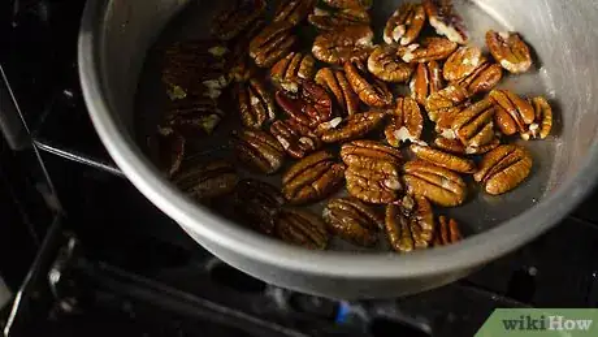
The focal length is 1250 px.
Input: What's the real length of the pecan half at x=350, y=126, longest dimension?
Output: 3.1 cm
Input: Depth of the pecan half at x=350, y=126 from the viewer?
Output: 54.9 cm
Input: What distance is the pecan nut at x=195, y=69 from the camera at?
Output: 56.7 cm
